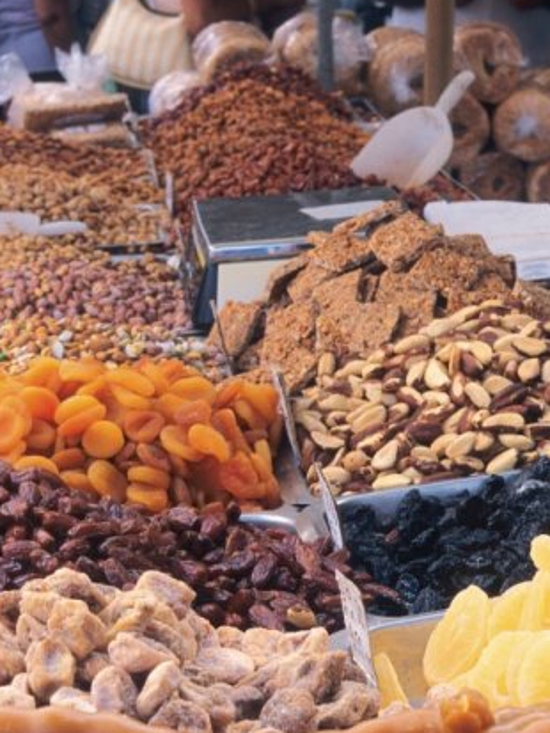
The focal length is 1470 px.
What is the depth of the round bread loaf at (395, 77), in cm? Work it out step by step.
Edges: (389, 27), (386, 116)
Real size: about 31.9 cm
Size in the image = sqrt((389 - 386)^2 + (116 - 27)^2) = 89 px
Depth = focal length * real size / size in the image = 1470 * 31.9 / 89 = 526.9 cm
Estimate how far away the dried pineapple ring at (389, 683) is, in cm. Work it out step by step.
Edges: (379, 652), (395, 706)
Real size: about 7.1 cm
Size in the image = sqrt((395 - 379)^2 + (706 - 652)^2) = 56 px
Depth = focal length * real size / size in the image = 1470 * 7.1 / 56 = 186.4 cm
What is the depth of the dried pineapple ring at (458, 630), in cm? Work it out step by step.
Edges: (487, 594), (428, 683)
Real size: about 13.6 cm
Size in the image = sqrt((487 - 428)^2 + (683 - 594)^2) = 107 px
Depth = focal length * real size / size in the image = 1470 * 13.6 / 107 = 186.8 cm
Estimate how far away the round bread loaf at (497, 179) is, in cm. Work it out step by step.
Edges: (458, 176), (528, 176)
Real size: about 22.3 cm
Size in the image = 528 - 458 = 70 px
Depth = focal length * real size / size in the image = 1470 * 22.3 / 70 = 468.3 cm
